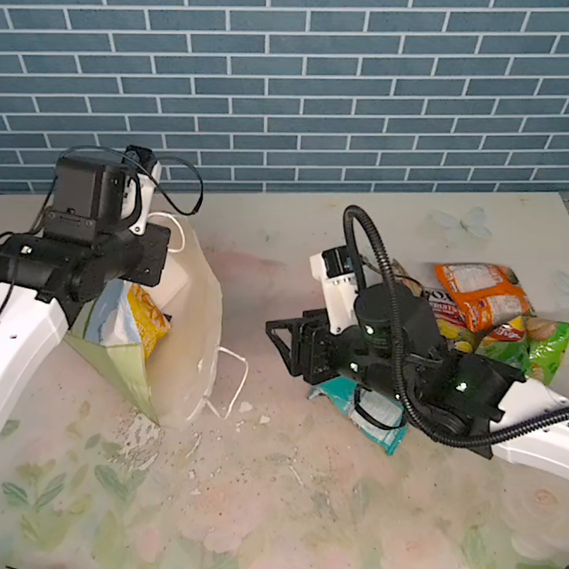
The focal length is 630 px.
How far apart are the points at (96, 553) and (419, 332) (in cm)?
54.0
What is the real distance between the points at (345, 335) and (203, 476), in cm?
35.3
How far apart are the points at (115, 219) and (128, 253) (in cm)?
6.0
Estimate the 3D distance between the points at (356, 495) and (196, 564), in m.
0.231
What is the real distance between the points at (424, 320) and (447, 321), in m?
0.478
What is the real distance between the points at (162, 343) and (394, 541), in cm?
42.6
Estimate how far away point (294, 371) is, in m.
0.702
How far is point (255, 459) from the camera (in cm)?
90.4
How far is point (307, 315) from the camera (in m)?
0.789
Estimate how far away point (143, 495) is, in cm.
87.7
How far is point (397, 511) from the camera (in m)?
0.859
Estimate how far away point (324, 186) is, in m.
1.287
